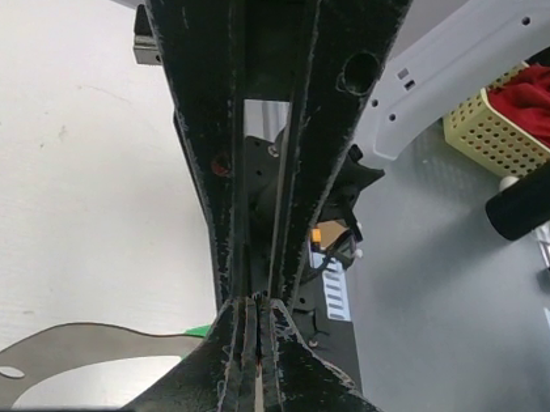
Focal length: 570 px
Input: What's the depth of the point at (478, 347) in this frame (millimeters)? Use a full sentence.
Output: Measured from the camera, the point at (478, 347) is 653 millimeters away.
Input: What's the depth of the point at (16, 344) in this frame (millimeters)? Use a full sentence.
Output: Measured from the camera, the point at (16, 344) is 394 millimeters away.
Input: What's the depth of the point at (164, 13) in this frame (millimeters)? Use a full sentence.
Output: Measured from the camera, the point at (164, 13) is 117 millimeters away.
Input: What's the depth of the point at (406, 382) in this frame (millimeters)? Use a full sentence.
Output: Measured from the camera, the point at (406, 382) is 569 millimeters away.
Input: What's the depth of the point at (385, 162) in this frame (millimeters)? Use a full sentence.
Output: Measured from the camera, the point at (385, 162) is 497 millimeters away.
Input: What's the depth of the point at (343, 58) in this frame (millimeters)? Use a full sentence.
Output: Measured from the camera, the point at (343, 58) is 123 millimeters away.
